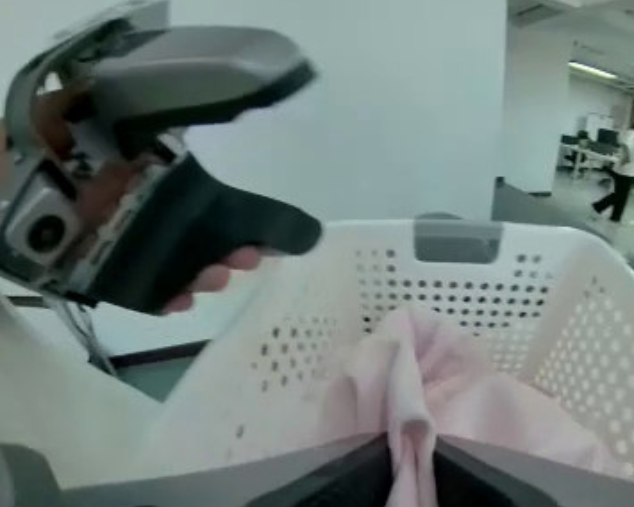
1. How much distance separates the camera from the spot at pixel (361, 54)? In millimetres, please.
Maybe 895 millimetres.
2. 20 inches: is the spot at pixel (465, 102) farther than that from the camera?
yes
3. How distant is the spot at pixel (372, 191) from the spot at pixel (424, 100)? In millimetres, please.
Just about 422 millimetres.
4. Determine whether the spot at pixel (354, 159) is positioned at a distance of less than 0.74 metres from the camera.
no
